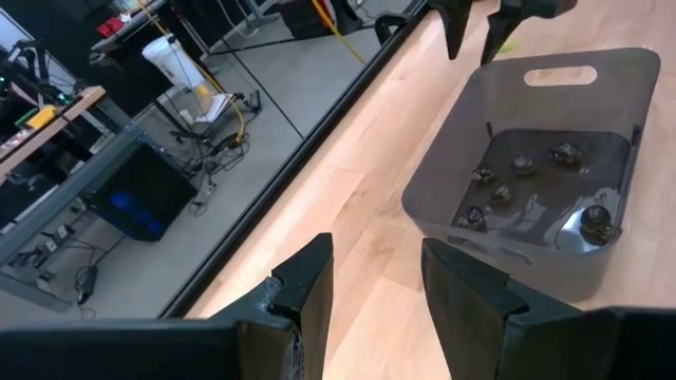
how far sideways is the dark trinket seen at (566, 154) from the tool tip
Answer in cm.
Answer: 19.4 centimetres to the right to line up with the dark trinket seen at (566, 154).
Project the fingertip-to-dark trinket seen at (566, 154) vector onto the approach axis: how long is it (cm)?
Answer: 20.5 centimetres forward.
